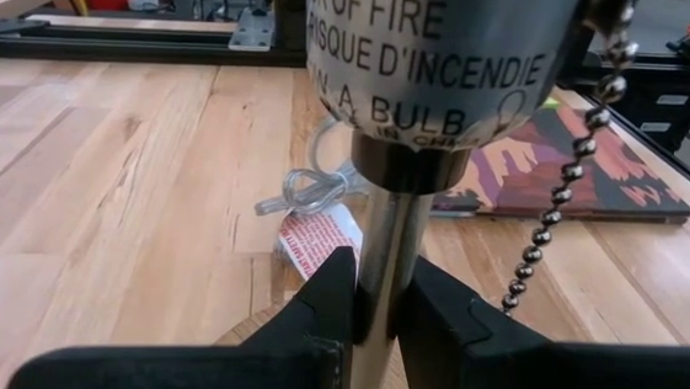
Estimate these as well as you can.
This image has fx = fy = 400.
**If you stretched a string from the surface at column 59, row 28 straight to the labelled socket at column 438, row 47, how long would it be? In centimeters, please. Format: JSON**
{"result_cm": 58.0}

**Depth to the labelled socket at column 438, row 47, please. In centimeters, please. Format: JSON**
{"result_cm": 5.6}

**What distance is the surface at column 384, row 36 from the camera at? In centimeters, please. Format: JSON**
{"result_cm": 5.7}

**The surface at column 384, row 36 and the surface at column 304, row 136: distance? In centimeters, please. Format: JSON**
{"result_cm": 31.4}

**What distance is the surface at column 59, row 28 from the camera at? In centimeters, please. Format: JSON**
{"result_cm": 47.4}

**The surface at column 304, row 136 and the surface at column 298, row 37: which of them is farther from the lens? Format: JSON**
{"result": "surface at column 298, row 37"}

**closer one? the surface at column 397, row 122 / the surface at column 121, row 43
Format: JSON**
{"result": "surface at column 397, row 122"}

